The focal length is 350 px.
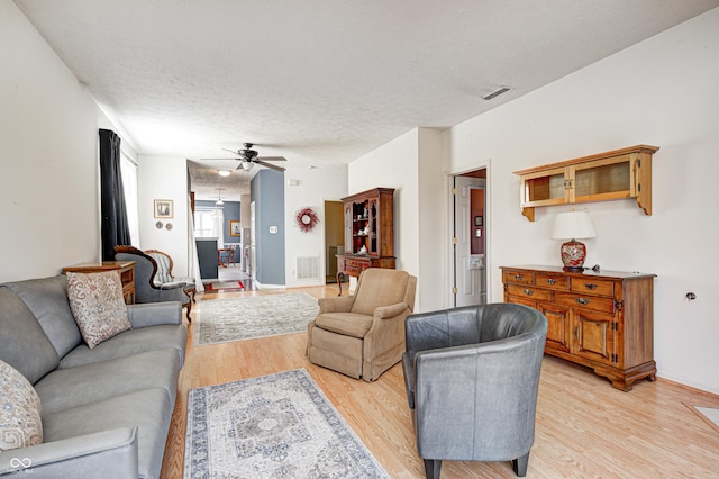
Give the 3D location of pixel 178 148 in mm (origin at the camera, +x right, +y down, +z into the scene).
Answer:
(-3139, -1565, 5984)

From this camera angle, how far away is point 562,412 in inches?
91.0

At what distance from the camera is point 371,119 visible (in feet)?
15.1

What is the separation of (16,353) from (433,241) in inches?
175

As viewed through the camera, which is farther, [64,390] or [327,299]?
[327,299]

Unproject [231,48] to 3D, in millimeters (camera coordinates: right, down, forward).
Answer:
(-1042, -1557, 2828)

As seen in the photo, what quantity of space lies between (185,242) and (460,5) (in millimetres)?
6186

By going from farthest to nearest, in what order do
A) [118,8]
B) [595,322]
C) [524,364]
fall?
1. [595,322]
2. [118,8]
3. [524,364]

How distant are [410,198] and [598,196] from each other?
2585 mm

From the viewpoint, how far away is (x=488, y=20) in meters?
2.49

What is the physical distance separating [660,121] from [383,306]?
107 inches

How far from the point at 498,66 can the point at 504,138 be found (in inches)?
43.7

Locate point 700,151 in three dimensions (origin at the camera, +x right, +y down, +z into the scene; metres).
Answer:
(2.51, -0.65, 2.54)

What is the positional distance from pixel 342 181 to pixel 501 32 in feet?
19.6

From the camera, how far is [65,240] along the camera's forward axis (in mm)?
3047

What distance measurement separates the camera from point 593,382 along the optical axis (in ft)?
9.04

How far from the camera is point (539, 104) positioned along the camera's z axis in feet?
12.1

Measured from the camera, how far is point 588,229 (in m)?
2.99

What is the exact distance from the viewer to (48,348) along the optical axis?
6.08 ft

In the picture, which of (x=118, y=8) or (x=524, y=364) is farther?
(x=118, y=8)

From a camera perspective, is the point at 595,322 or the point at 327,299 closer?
the point at 595,322

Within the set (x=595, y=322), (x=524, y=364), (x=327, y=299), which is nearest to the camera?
(x=524, y=364)

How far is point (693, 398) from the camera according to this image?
2.45 meters
